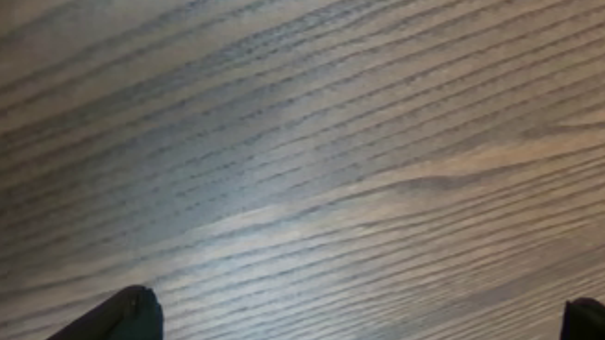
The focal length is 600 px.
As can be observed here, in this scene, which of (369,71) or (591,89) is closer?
(369,71)

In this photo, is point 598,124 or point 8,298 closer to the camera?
point 8,298

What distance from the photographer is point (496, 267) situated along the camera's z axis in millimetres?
265

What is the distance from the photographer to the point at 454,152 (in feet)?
0.759

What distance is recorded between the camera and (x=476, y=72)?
0.219 m

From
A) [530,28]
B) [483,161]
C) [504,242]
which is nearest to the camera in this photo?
[530,28]

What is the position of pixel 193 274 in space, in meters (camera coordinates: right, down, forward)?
(-0.037, 0.036, 0.219)

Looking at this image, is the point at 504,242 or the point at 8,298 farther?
the point at 504,242

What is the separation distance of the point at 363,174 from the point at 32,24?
118mm

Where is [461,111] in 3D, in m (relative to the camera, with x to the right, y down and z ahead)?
(0.061, -0.022, 0.225)

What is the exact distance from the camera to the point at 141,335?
0.311ft

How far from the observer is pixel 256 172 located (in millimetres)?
210

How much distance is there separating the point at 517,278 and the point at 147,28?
194 mm

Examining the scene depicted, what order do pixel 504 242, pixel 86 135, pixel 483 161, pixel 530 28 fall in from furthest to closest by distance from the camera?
1. pixel 504 242
2. pixel 483 161
3. pixel 530 28
4. pixel 86 135

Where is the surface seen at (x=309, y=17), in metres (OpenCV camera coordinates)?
(0.003, -0.049, 0.191)

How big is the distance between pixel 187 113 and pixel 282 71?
33mm

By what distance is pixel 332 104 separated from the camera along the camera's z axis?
0.679 feet

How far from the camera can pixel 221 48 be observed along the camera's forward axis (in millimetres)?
187

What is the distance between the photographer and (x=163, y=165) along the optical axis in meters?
0.199

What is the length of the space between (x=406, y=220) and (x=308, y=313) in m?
0.053

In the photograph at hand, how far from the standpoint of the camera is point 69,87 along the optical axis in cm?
17.9

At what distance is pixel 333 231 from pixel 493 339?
11.0 cm

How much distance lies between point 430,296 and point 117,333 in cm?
19.5
